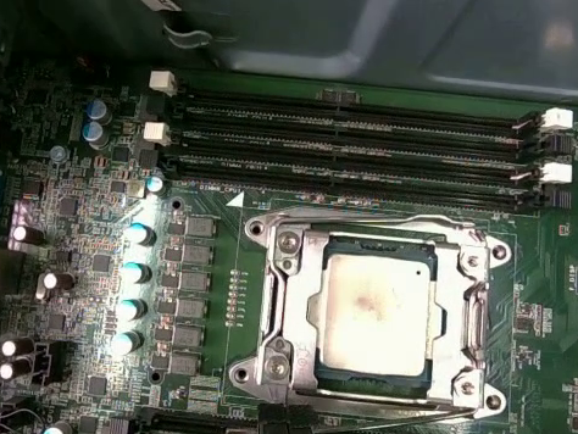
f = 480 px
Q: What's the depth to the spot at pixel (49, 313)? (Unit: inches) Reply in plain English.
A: The spot at pixel (49, 313) sits 7.0 inches from the camera.
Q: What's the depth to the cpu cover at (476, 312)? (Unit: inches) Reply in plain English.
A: The cpu cover at (476, 312) sits 7.2 inches from the camera.
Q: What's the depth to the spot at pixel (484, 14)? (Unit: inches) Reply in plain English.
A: The spot at pixel (484, 14) sits 5.9 inches from the camera.
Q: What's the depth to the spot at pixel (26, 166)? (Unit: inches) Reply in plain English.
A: The spot at pixel (26, 166) sits 7.3 inches from the camera.
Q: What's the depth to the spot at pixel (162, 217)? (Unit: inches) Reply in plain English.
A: The spot at pixel (162, 217) sits 7.3 inches from the camera.
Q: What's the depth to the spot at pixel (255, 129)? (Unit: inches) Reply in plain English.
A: The spot at pixel (255, 129) sits 7.5 inches from the camera.
